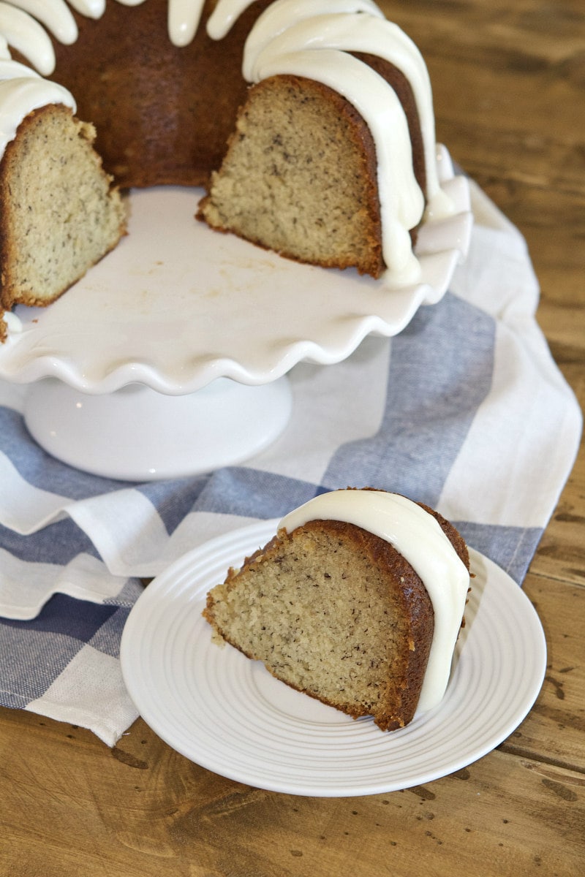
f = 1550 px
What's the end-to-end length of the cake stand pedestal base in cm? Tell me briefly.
around 12.3 centimeters

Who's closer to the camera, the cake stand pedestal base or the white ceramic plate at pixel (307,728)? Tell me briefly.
The white ceramic plate, it seems.

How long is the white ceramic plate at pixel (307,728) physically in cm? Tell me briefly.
Roughly 15.5 centimeters at its longest.

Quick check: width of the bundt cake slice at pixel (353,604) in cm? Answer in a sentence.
It's about 8.5 centimeters across.

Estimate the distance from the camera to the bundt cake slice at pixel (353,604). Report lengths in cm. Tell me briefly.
Looks like 59.0 centimeters.

